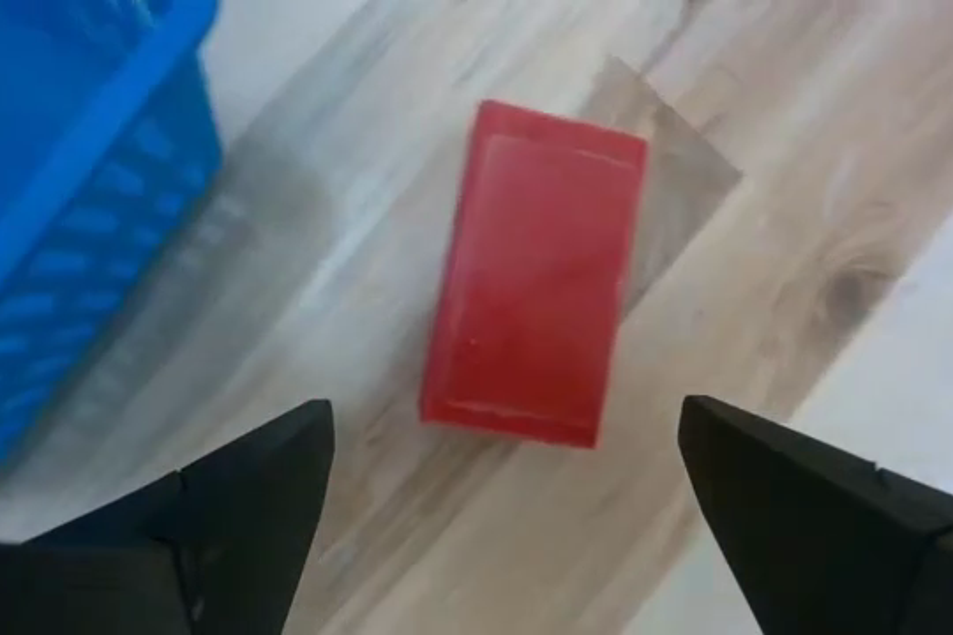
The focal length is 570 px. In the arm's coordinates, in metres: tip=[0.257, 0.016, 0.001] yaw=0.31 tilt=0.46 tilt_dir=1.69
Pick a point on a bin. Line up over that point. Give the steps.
Bin: at (16, 210)
Going straight down, the gripper lands at: (515, 422)
Offset right in the image ≈ -0.068 m
Offset up in the image ≈ 0.028 m
Image right, in the arm's axes = (cos(yaw), sin(yaw)) = (cos(0.31), sin(0.31)) = (0.952, 0.305)
Image up, in the arm's axes = (-sin(yaw), cos(yaw)) = (-0.305, 0.952)
Move = offset right * image right + offset up * image up = -0.068 * (0.952, 0.305) + 0.028 * (-0.305, 0.952) = (-0.073, 0.006) m
Target = tip + move = (0.257, 0.016) + (-0.073, 0.006) = (0.184, 0.022) m
Distance to move = sqrt((-0.073)^2 + 0.006^2) = 0.073 m
Already lined up (within 0.02 m)? 0.073 >= 0.02, so no
